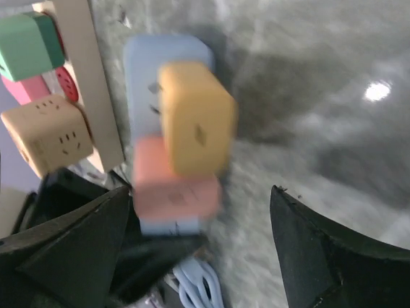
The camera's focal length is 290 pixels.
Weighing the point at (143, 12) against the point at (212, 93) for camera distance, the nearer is the point at (212, 93).
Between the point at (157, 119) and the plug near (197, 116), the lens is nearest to the plug near (197, 116).
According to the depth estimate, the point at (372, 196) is 134 millimetres from the camera.
